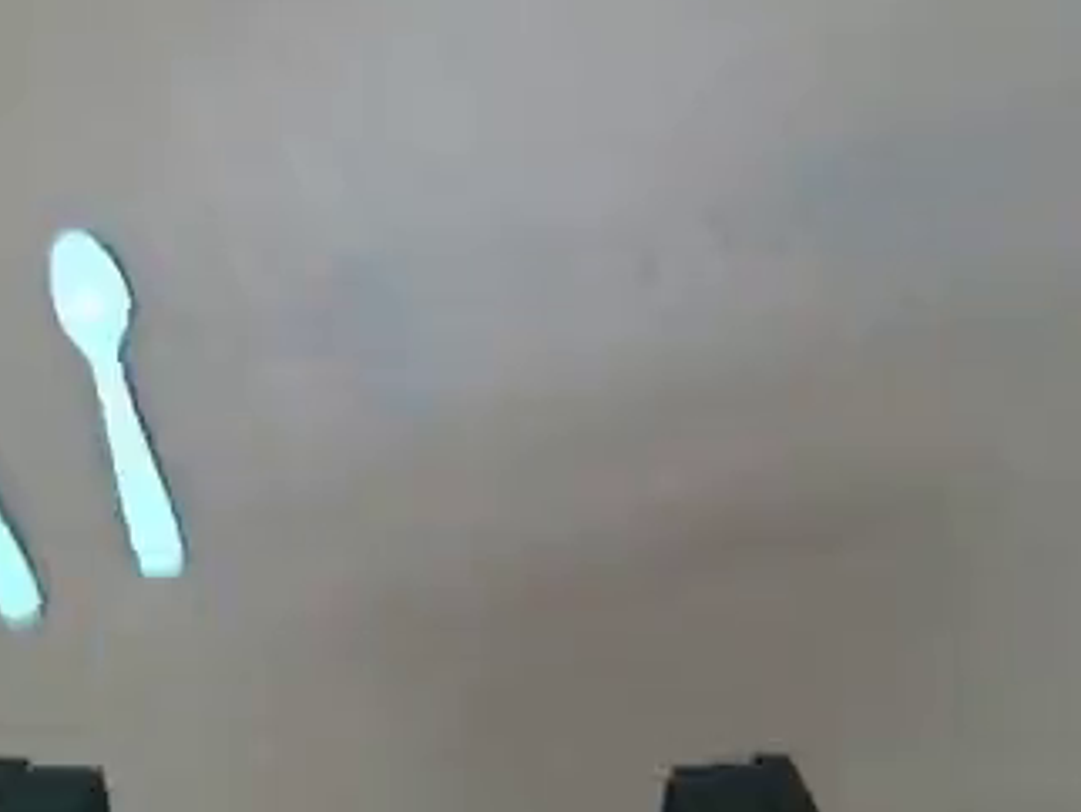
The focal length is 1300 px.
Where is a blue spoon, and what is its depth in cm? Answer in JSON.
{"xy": [115, 397], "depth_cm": 57.9}
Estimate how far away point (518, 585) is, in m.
0.58
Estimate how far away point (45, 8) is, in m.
0.56
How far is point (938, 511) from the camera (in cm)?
56.8
